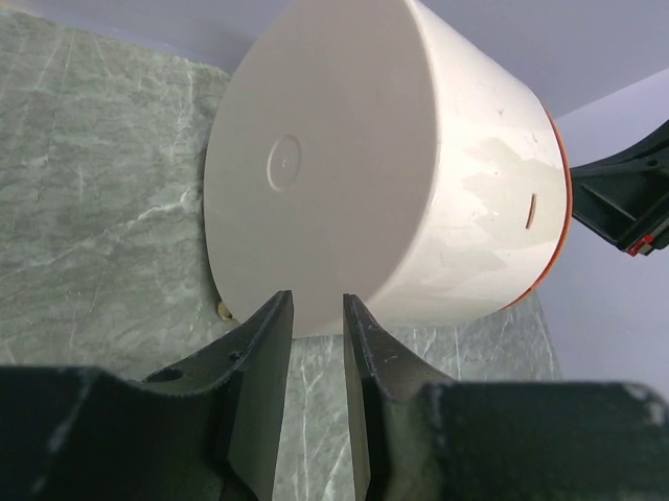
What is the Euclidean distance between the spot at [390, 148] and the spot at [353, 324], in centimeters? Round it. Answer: 13cm
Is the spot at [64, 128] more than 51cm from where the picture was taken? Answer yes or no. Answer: No
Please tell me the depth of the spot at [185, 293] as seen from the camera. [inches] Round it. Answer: 13in
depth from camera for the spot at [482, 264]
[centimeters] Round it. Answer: 25cm
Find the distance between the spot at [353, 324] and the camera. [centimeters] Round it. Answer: 11cm
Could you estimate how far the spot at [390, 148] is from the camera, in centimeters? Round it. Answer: 22cm
